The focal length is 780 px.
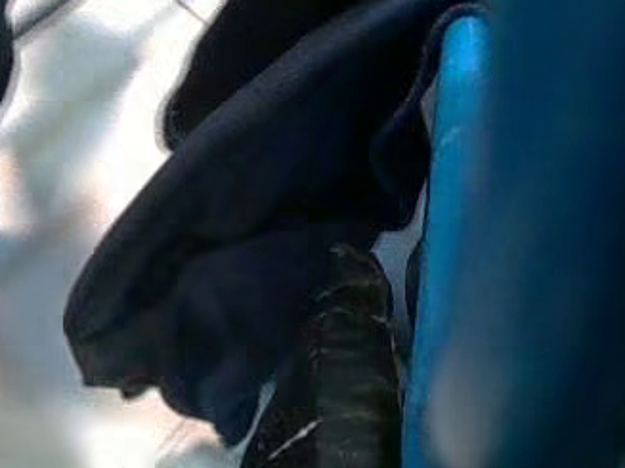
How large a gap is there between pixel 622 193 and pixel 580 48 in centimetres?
1.1

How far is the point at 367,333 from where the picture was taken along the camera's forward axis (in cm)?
7.9

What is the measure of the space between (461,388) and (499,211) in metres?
0.02

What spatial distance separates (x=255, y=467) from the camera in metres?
0.09

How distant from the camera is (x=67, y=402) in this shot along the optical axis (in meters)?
0.73

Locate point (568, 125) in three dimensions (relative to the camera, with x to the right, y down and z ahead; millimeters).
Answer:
(18, -8, 54)

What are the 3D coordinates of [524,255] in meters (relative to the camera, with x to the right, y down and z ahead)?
(0.016, 0.002, 0.060)

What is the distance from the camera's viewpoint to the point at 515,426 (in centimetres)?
6.3

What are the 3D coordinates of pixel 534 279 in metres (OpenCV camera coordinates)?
(0.017, 0.003, 0.060)

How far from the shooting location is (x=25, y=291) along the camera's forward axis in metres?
0.74

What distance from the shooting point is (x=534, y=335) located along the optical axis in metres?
0.06

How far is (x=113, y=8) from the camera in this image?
82.2 centimetres

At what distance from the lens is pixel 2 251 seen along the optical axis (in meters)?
0.76

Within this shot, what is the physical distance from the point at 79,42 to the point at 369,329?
79.9 cm

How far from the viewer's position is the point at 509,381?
63 millimetres
